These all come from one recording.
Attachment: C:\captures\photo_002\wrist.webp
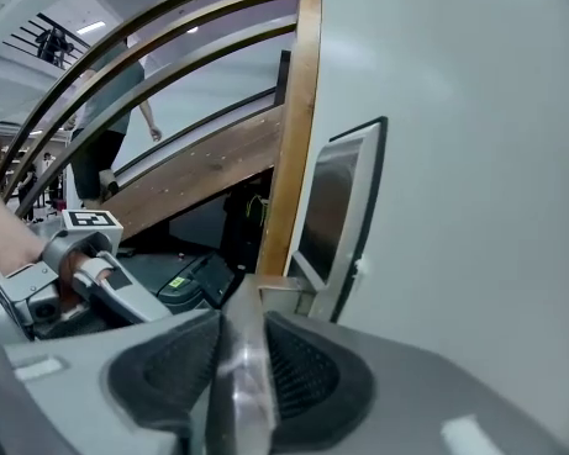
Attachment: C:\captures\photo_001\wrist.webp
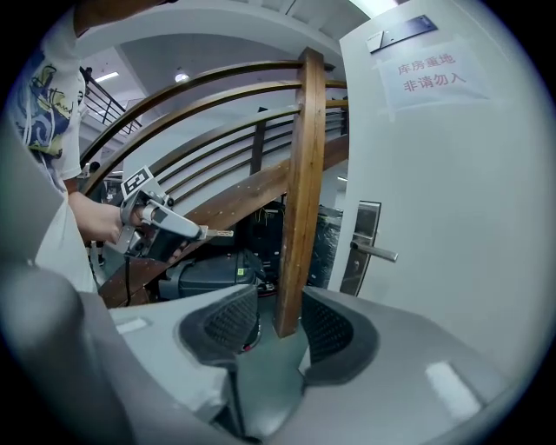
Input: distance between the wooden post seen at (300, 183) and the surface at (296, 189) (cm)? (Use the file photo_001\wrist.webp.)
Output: 3.8 centimeters
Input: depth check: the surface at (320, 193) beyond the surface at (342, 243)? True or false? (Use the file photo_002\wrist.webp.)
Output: True
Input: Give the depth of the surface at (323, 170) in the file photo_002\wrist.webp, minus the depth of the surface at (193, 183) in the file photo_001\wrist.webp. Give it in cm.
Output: -147.1 centimeters
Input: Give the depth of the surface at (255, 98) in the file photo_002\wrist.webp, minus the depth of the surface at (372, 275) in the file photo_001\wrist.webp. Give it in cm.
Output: 134.6 centimeters
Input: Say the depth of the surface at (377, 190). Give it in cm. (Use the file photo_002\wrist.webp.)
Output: 9.4 centimeters
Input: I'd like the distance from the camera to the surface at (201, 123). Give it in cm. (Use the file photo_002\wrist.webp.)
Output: 161.3 centimeters
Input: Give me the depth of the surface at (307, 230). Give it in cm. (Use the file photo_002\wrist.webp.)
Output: 15.5 centimeters
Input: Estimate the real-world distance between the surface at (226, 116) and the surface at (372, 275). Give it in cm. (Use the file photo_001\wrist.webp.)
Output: 241.3 centimeters
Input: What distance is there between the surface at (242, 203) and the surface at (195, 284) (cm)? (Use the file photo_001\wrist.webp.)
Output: 49.9 centimeters
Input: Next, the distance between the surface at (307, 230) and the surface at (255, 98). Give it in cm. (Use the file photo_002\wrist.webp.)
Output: 204.4 centimeters
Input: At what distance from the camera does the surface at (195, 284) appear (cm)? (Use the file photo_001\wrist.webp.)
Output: 55.4 centimeters
